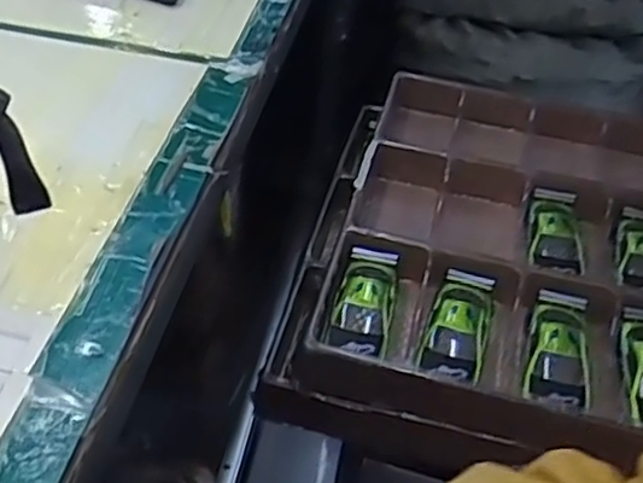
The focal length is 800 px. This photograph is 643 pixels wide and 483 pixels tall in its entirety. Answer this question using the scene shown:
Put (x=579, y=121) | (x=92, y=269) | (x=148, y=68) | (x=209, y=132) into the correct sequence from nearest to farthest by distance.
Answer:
(x=92, y=269) → (x=209, y=132) → (x=148, y=68) → (x=579, y=121)

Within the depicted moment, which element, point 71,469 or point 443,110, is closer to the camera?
point 71,469

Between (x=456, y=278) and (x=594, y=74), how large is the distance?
2.180ft

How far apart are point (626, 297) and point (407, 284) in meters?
0.188

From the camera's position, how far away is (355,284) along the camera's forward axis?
2.256 feet

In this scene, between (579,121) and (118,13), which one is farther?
(579,121)

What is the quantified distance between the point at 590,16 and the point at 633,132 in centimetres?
38.5

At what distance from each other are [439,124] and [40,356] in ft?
2.166

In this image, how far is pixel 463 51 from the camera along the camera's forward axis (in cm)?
121.5

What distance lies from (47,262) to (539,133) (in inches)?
25.44

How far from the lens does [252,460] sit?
4.191ft

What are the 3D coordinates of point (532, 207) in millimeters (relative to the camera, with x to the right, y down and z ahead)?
(214, -35, 818)

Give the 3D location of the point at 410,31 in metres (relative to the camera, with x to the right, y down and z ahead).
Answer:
(0.143, -0.336, 1.288)

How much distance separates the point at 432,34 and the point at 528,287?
2.205 feet

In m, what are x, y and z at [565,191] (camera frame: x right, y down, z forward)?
(0.247, -0.051, 0.820)

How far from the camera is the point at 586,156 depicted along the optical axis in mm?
916

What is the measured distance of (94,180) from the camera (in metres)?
0.496

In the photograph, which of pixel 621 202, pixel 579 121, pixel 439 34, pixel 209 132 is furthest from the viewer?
pixel 439 34

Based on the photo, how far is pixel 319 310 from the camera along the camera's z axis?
66.7 centimetres

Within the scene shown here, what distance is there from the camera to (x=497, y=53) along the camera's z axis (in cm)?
120.0

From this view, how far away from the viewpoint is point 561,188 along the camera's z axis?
32.33 inches

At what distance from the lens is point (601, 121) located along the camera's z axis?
907 millimetres

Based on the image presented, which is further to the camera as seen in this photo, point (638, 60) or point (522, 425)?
point (638, 60)
